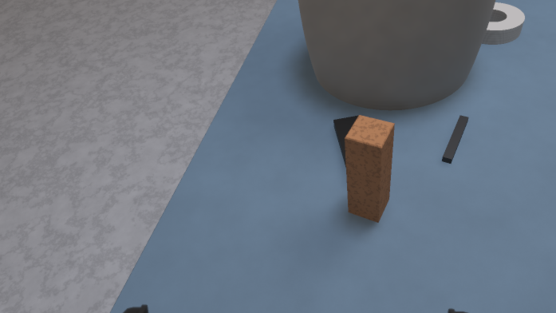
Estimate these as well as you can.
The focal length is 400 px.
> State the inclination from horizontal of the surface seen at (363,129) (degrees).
About 0°.
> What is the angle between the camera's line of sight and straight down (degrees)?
About 45°.
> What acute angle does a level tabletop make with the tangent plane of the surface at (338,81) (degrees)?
About 82°.
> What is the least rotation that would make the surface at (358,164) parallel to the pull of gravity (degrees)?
About 0°.
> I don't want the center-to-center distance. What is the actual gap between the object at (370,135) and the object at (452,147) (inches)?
About 2.6 inches.
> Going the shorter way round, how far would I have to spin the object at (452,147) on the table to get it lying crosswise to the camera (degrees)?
About 59°.
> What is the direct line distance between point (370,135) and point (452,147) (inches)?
About 5.2 inches.
